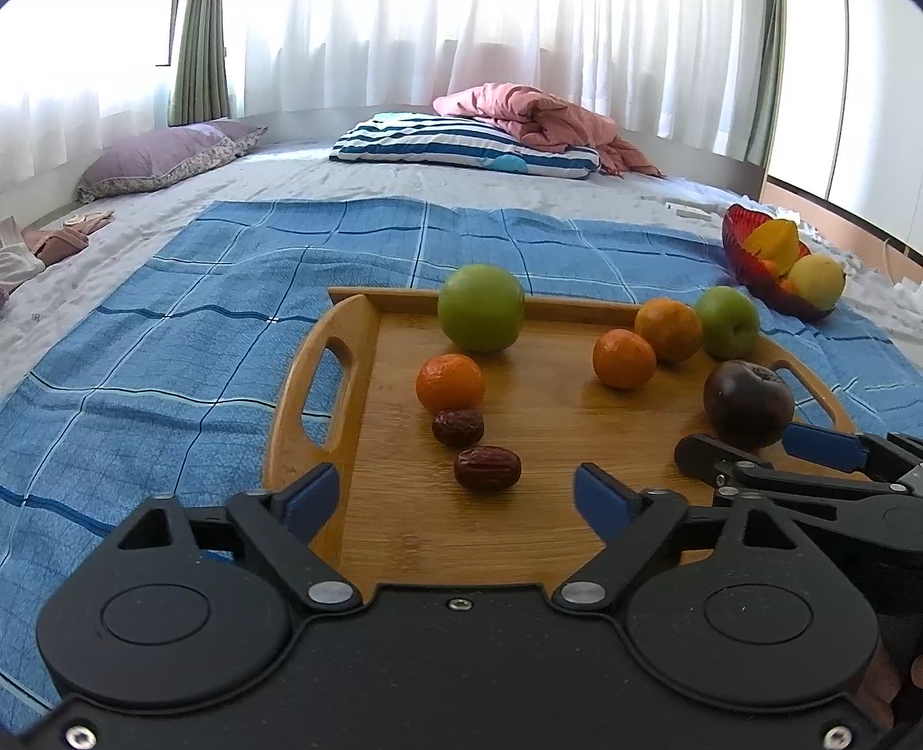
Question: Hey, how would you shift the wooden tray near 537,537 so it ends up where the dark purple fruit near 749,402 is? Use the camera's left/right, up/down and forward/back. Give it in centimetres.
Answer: 13.1 centimetres to the right, 5.4 centimetres up, 2.9 centimetres forward.

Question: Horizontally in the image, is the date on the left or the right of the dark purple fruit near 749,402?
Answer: Left.

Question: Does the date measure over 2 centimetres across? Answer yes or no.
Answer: Yes.

